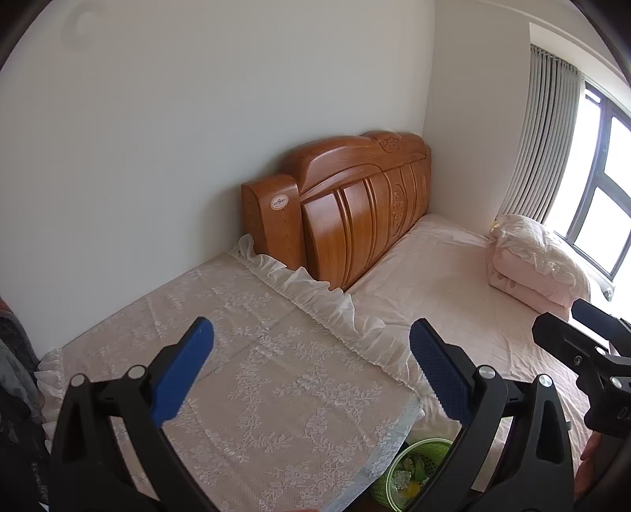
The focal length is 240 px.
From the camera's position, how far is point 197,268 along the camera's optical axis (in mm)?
599

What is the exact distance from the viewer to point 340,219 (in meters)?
0.79

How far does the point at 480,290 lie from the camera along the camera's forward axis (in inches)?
40.58

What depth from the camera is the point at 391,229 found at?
1.12m

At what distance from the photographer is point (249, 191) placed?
1.842 ft

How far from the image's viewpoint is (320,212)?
0.72m

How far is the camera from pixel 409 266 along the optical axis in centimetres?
114.2

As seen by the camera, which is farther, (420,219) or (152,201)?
(420,219)

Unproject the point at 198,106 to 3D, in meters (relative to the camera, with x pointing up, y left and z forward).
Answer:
(0.334, 0.250, 0.423)

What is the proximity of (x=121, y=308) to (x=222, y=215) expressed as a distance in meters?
0.37

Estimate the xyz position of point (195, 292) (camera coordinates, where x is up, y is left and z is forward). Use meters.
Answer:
(-0.085, 0.277, 0.528)

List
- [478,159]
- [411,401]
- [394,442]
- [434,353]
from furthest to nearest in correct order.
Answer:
[478,159]
[411,401]
[394,442]
[434,353]

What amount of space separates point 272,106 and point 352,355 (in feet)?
2.09

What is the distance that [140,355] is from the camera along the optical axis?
0.37 m

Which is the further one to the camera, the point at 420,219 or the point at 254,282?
the point at 420,219

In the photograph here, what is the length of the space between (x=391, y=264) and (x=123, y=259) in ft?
3.57

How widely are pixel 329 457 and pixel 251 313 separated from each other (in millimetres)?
320

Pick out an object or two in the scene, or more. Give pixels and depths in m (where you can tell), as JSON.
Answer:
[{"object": "wooden headboard", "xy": [355, 209], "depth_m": 0.845}, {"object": "bed", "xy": [454, 284], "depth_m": 1.059}, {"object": "lace-covered bedside table", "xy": [256, 374]}, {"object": "green plastic waste basket", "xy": [414, 473]}, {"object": "window", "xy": [607, 177]}, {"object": "pillow", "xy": [532, 260]}]
